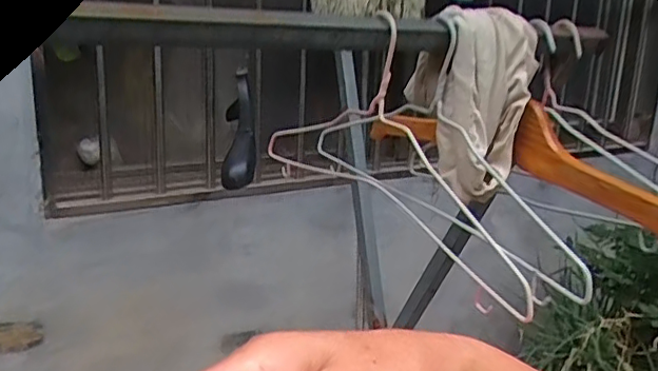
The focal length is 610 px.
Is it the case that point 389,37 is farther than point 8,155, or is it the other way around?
point 8,155

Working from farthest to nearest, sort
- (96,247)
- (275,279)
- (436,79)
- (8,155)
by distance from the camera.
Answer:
(275,279), (96,247), (8,155), (436,79)

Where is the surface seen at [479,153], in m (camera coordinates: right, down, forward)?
(0.156, -0.033, 0.636)

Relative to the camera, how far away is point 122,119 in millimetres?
1279

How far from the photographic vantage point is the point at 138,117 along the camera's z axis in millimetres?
1288

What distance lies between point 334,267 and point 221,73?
1.926 ft

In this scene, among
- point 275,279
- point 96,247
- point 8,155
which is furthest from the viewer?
point 275,279

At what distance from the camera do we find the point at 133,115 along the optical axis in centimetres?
128.3

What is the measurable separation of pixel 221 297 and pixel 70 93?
0.56 m

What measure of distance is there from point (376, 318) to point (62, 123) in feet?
2.64

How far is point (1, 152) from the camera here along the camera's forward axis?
1158 mm

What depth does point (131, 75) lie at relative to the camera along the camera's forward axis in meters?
1.25

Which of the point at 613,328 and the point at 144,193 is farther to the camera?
the point at 613,328

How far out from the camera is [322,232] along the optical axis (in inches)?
61.81

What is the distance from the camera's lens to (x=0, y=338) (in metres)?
1.23

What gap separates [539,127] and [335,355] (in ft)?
1.66

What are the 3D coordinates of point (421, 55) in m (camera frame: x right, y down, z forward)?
(0.101, -0.142, 0.668)

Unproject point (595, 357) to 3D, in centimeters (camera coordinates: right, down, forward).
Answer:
(65.8, 42.6, 151.5)

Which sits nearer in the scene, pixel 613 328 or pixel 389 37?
pixel 389 37

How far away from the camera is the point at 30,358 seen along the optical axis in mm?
1269

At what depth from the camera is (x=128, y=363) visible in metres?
1.40

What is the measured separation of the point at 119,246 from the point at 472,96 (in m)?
0.92

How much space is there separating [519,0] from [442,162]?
40.06 inches
